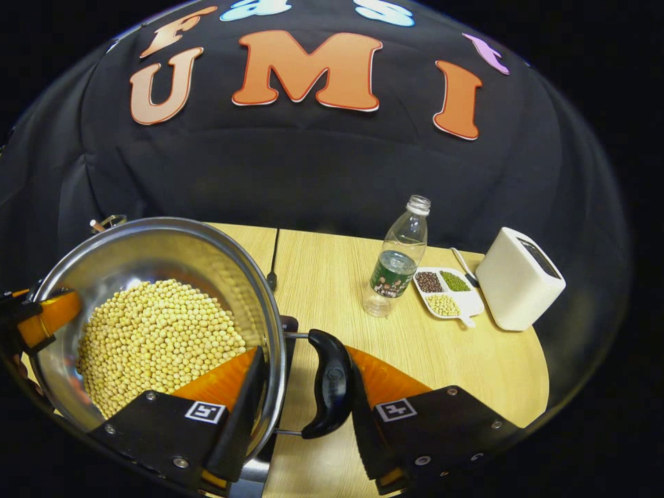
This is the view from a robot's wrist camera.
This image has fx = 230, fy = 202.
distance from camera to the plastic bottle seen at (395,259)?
12.8 inches or so.
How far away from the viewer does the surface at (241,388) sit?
Roughly 3.1 inches from the viewpoint.
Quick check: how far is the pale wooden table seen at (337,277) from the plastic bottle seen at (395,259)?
About 7.3 inches apart.
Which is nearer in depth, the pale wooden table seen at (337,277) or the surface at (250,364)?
Closer: the surface at (250,364)
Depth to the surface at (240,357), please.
Estimated at 4.5 inches.
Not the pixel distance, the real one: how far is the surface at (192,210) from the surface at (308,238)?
Just about 16.2 inches.
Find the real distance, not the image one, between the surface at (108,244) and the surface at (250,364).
It's about 9.0 inches.
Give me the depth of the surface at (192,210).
Depth: 24.5 inches.
